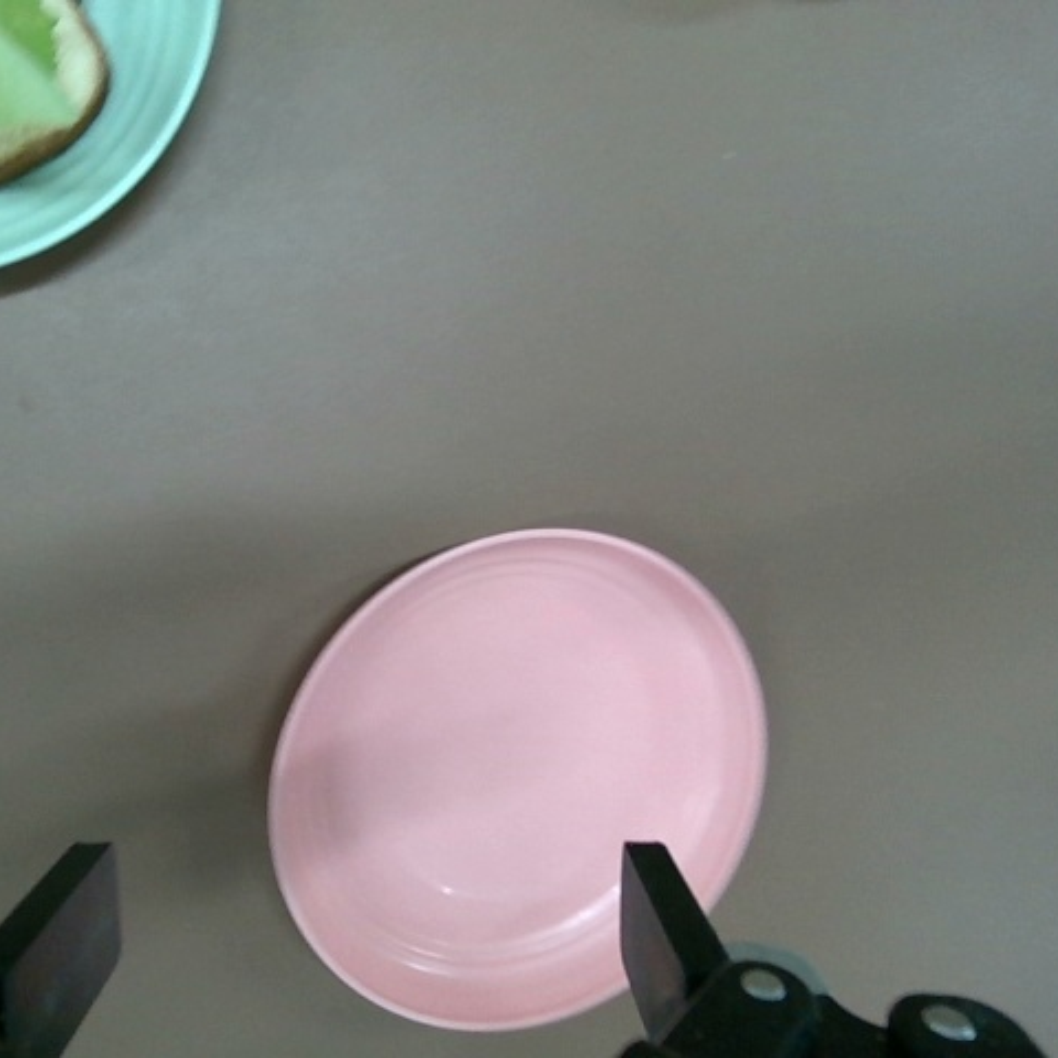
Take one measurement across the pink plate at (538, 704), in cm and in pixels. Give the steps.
Actual span ~ 19.7 cm
Edges: (322, 959), (707, 593)
Apparent span = sqrt((707 - 322)**2 + (959 - 593)**2) = 531 px
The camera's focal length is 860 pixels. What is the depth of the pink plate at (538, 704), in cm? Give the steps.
Distance = focal length * actual span / apparent span = 860 * 19.7 / 531 = 31.9 cm
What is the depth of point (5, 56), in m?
0.219
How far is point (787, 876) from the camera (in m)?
0.389
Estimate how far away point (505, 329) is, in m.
0.317
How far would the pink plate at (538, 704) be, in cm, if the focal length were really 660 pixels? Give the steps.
Distance = focal length * actual span / apparent span = 660 * 19.7 / 531 = 24.5 cm
